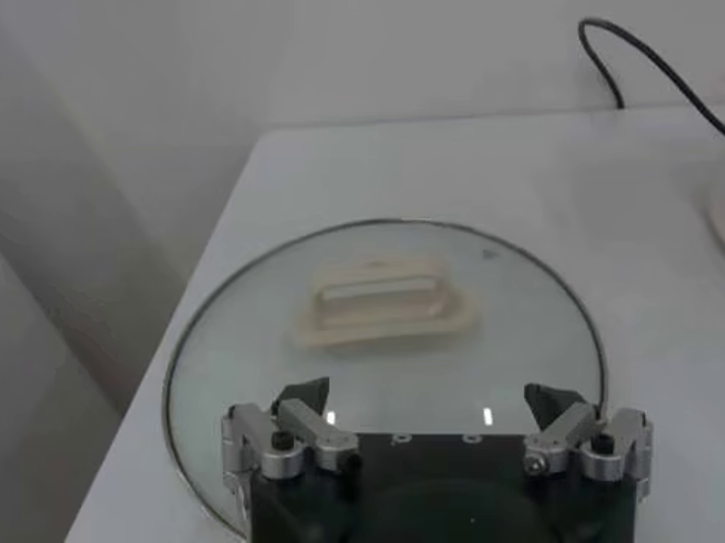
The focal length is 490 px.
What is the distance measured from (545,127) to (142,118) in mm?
496

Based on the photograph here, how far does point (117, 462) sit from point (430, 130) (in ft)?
1.527

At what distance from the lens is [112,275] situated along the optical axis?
0.786 meters

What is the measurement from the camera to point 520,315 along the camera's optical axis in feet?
1.100

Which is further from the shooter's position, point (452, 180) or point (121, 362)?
point (121, 362)

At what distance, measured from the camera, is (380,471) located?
0.497 ft

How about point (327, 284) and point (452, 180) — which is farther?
point (452, 180)

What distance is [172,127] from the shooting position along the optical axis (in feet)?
2.073

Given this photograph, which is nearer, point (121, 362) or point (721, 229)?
point (721, 229)

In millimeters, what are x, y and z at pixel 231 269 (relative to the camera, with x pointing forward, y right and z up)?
(414, -108, 2)

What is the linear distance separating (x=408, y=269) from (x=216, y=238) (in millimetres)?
231

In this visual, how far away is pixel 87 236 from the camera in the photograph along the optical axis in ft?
2.436

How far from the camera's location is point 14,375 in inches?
24.10

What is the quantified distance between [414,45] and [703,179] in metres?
0.341

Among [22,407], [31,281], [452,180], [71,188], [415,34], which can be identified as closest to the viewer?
[452,180]

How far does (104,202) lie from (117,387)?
424mm

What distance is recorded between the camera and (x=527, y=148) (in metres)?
0.531

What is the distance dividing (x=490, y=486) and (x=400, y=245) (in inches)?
10.93

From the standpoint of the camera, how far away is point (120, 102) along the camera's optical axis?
615mm

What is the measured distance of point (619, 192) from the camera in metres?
0.448

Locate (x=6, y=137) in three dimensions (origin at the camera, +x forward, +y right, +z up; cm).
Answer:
(64.8, -44.7, 16.9)

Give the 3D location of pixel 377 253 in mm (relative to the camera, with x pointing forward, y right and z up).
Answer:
(400, 13, 15)

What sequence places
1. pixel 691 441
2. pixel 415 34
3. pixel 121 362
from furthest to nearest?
pixel 121 362
pixel 415 34
pixel 691 441
